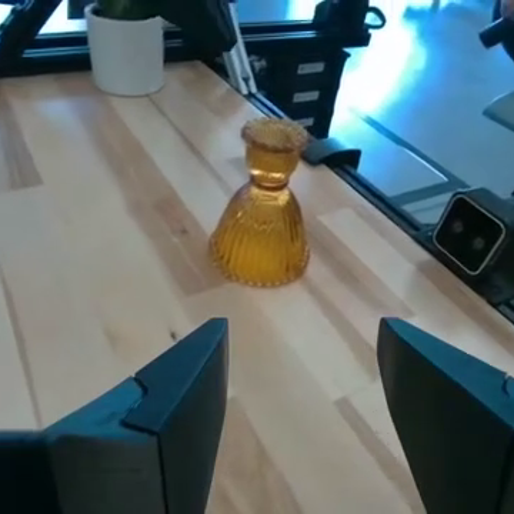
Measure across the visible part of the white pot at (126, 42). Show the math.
True size ≈ 7.5 cm
Edge pixels: (90, 49), (163, 49)
Size in pixels = 163 - 90 = 73 px
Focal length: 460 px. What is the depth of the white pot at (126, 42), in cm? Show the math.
Distance from the camera = focal length * true size / size in pixels = 460 * 7.5 / 73 = 47.3 cm
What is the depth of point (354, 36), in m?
0.698
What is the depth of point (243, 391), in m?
0.245
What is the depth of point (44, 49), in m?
0.518
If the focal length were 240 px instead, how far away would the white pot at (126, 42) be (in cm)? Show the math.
Distance from the camera = focal length * true size / size in pixels = 240 * 7.5 / 73 = 24.7 cm
